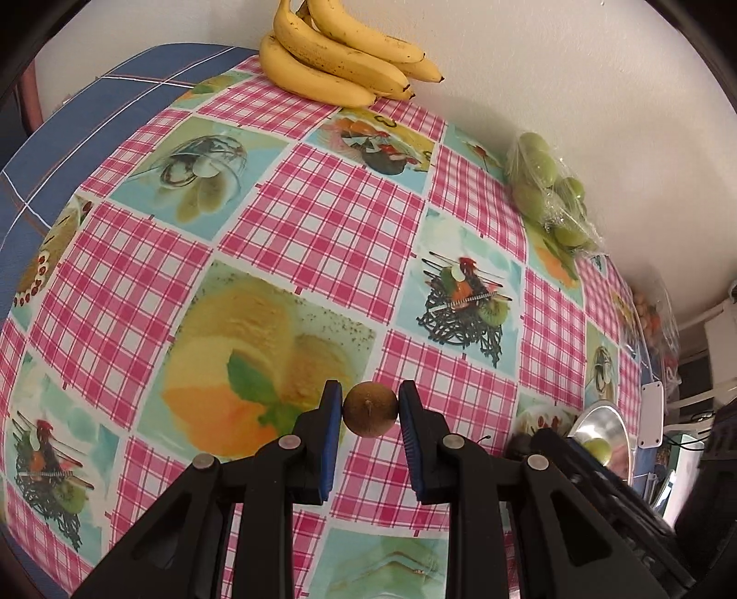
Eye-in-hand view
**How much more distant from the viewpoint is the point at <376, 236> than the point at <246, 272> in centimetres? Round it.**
4

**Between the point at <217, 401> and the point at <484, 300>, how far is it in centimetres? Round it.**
21

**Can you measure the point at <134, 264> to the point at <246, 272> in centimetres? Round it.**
8

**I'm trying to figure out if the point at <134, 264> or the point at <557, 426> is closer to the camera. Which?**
point at <134, 264>

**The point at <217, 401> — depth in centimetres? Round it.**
13

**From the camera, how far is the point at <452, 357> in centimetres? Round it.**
19

